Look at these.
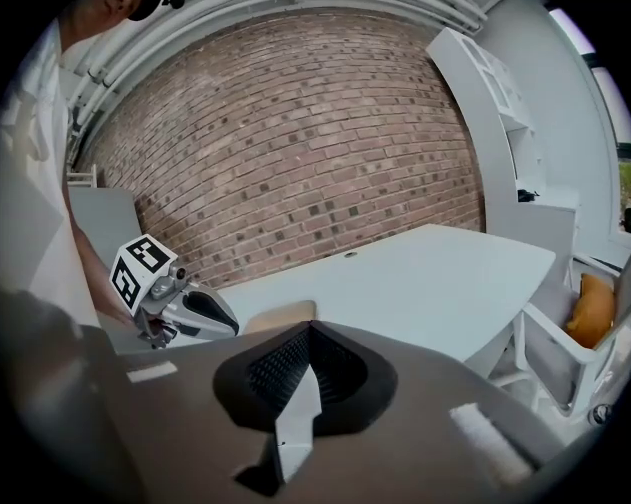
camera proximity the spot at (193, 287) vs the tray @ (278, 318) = The spot at (193, 287).
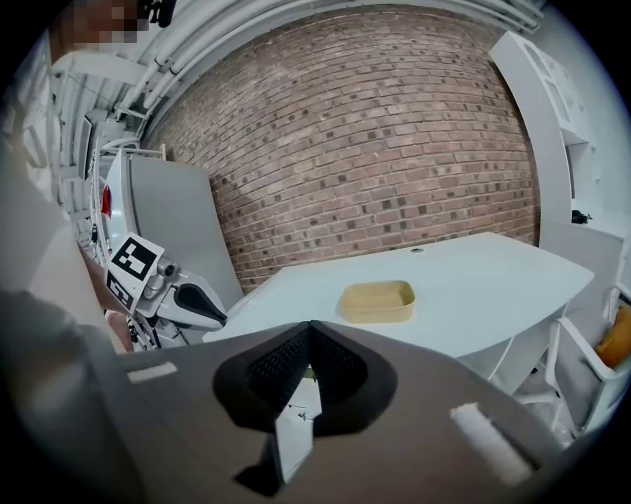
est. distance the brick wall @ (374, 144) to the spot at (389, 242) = 48.9 cm.
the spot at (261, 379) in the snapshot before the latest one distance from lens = 5.6 cm.
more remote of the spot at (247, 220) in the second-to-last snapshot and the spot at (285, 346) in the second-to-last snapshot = The spot at (247, 220) in the second-to-last snapshot.
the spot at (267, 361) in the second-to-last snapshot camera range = 6.1 cm.
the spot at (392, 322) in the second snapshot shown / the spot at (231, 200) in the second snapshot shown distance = 103.2 cm.
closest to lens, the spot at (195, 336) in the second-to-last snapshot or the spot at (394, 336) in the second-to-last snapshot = The spot at (195, 336) in the second-to-last snapshot.
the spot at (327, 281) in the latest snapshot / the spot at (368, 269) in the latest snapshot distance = 17.5 cm.
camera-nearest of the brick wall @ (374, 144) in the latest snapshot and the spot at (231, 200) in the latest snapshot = The brick wall @ (374, 144) in the latest snapshot.
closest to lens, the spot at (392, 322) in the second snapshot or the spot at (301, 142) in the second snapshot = The spot at (392, 322) in the second snapshot.
